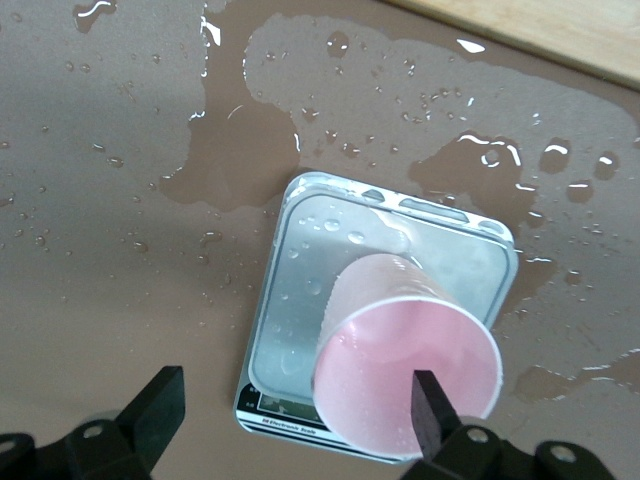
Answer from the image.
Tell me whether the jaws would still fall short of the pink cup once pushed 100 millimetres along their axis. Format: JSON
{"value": false}

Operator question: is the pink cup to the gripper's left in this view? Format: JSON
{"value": false}

